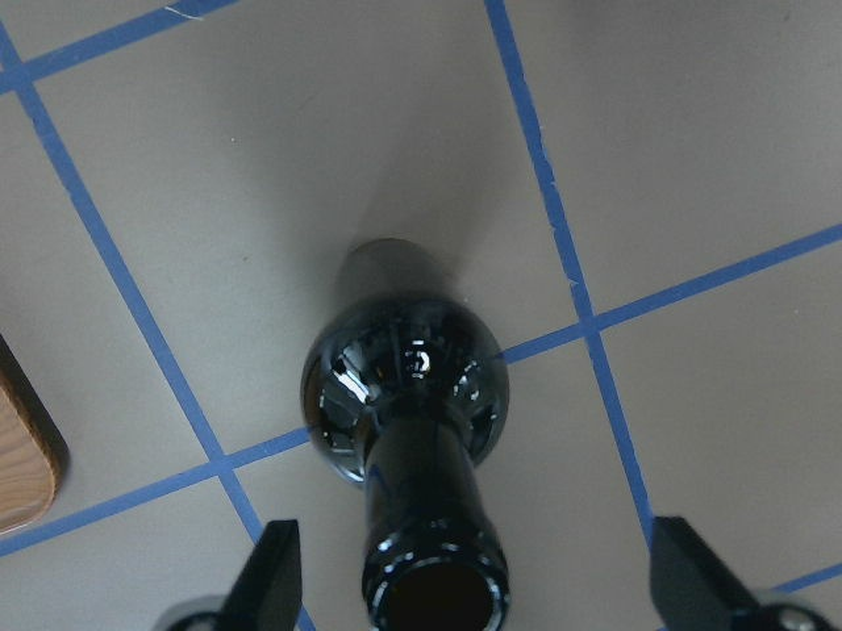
Up or down, and how much, to bring the fingers in line with the bottle at column 404, row 381 in the wrist camera picture?

up by 35 mm

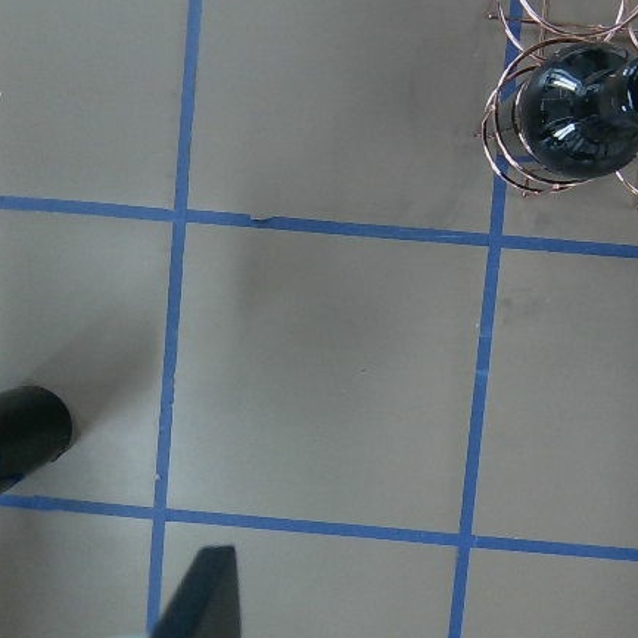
Up or down, and how much, to bring the fingers in line with the bottle at column 585, row 112 in the wrist camera picture?

up by 132 mm

